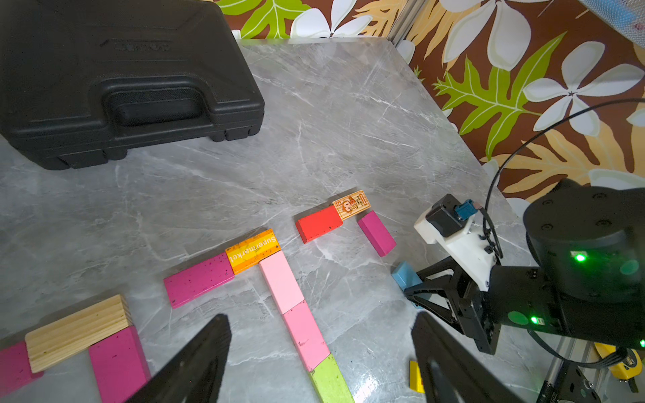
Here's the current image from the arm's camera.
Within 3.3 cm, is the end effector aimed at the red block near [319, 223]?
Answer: Nope
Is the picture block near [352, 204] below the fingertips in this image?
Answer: Nope.
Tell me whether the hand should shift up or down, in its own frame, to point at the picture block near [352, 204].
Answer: It's down in the gripper's frame.
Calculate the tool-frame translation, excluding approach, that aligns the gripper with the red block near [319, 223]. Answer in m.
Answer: Move 0.002 m to the left and 0.077 m down.
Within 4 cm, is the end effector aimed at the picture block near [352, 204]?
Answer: Nope
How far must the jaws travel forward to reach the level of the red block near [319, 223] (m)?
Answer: Roughly 0.197 m ahead of the tips.
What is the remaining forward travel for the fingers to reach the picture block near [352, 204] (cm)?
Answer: Looks like 23.5 cm.
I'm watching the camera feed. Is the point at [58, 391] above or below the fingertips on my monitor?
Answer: In the 2D image, the point at [58, 391] is below the fingertips.
